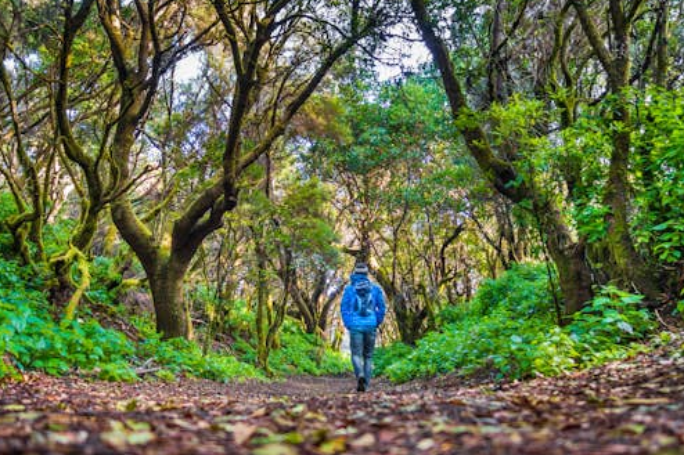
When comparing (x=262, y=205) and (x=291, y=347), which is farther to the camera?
(x=291, y=347)

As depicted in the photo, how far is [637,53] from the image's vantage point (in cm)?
1125

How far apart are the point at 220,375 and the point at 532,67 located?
8799mm

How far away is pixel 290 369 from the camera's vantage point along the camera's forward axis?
17.5 m

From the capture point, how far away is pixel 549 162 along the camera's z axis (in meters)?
7.33

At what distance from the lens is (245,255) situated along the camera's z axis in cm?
1767

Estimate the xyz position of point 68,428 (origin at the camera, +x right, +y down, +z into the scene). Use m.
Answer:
(-1.23, 0.90, 2.37)

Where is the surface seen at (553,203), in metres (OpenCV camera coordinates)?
(3.21, -0.36, 8.24)

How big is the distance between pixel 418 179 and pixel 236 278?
790 centimetres

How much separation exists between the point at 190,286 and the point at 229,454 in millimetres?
17620

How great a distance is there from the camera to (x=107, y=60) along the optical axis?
38.8 ft

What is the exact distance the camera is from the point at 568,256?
8298mm

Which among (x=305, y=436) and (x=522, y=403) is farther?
(x=522, y=403)

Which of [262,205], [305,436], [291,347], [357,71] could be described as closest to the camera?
[305,436]

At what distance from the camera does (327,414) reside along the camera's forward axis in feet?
10.9

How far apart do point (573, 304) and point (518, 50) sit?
515cm

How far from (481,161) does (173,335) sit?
6951 millimetres

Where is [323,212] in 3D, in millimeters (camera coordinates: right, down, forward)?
(-794, -640, 22590)

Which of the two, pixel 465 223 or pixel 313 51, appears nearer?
pixel 313 51

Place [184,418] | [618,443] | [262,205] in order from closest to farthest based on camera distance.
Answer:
[618,443]
[184,418]
[262,205]

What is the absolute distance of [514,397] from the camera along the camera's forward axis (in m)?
3.77

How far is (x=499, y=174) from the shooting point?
8611 millimetres

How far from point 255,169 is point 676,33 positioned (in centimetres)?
1000
